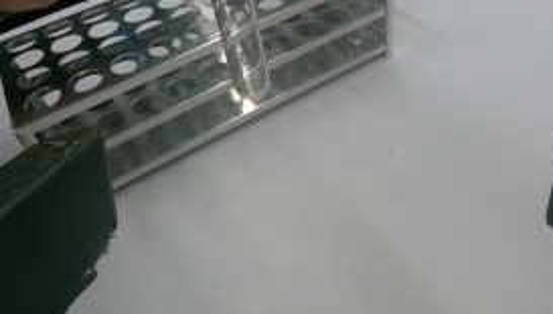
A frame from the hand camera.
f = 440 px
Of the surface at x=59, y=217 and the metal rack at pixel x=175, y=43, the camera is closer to the surface at x=59, y=217.
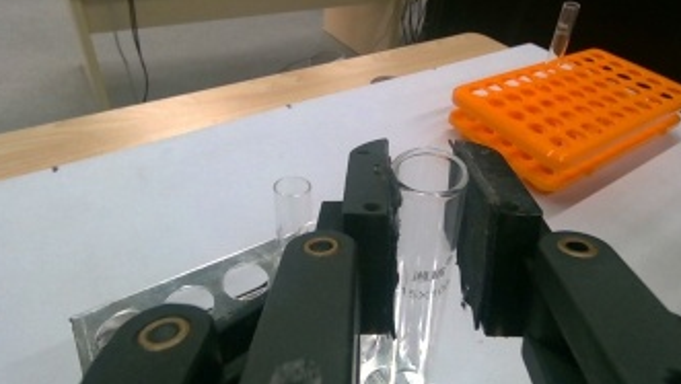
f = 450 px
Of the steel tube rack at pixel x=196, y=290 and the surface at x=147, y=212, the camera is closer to the steel tube rack at pixel x=196, y=290.
